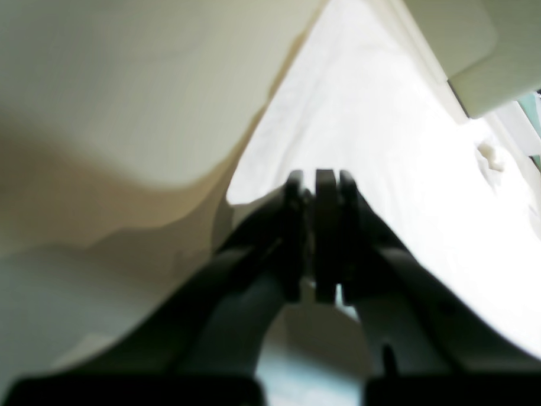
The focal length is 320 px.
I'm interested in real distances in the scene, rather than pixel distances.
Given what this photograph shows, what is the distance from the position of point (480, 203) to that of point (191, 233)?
0.454 m

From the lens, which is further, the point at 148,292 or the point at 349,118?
the point at 349,118

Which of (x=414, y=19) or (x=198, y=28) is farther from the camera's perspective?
(x=414, y=19)

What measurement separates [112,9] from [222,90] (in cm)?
8.1

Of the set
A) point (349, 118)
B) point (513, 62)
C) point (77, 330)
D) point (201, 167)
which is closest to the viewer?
point (77, 330)

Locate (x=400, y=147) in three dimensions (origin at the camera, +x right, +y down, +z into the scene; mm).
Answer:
(158, -67, 371)

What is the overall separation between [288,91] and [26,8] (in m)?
0.176

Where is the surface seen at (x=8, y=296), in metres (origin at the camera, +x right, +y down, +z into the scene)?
(-0.108, 0.039, 0.149)

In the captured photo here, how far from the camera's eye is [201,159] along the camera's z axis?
220 mm

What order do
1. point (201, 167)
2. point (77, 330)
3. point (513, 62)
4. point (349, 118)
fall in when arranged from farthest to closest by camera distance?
point (513, 62)
point (349, 118)
point (201, 167)
point (77, 330)

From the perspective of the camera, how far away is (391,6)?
498mm

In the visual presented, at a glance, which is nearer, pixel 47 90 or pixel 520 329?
pixel 47 90

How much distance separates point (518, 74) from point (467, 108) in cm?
9.3

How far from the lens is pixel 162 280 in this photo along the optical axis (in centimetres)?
18.3

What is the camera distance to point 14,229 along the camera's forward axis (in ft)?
0.518

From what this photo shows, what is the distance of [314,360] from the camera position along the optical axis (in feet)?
0.698

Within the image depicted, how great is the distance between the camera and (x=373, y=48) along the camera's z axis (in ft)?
1.358

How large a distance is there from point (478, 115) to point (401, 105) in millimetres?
265

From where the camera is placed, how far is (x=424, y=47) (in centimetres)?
52.7

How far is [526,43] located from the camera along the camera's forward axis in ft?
1.499

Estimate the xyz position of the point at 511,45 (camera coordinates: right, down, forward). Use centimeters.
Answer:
(39.2, -25.9, 47.1)

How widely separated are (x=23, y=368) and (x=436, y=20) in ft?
2.160

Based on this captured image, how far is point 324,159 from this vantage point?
0.935ft
